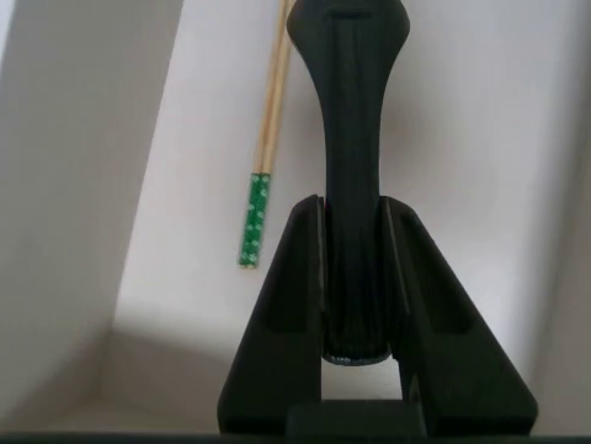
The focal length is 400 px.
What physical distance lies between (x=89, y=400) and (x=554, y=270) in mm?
365

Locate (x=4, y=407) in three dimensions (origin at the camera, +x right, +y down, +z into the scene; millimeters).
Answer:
(-170, 109, 247)

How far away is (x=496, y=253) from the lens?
0.29 meters

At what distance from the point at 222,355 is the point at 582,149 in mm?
306

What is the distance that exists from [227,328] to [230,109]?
172mm

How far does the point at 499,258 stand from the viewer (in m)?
0.29

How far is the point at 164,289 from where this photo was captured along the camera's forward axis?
325 millimetres

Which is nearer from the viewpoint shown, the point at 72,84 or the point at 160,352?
the point at 72,84

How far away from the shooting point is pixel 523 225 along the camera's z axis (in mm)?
287

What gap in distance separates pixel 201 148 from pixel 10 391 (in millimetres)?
199

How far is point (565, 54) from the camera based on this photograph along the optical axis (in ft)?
0.95

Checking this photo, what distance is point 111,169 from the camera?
0.29 m

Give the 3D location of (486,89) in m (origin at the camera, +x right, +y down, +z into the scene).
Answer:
(0.145, -0.100, 0.295)

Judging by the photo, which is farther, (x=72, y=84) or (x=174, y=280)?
(x=174, y=280)

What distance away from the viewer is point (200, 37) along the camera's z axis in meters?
0.33

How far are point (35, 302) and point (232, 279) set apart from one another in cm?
12.5

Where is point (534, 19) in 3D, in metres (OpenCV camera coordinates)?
(0.180, -0.152, 0.289)

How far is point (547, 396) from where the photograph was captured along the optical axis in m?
0.26

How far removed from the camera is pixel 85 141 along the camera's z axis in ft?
0.87

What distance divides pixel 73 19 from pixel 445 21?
0.25 meters
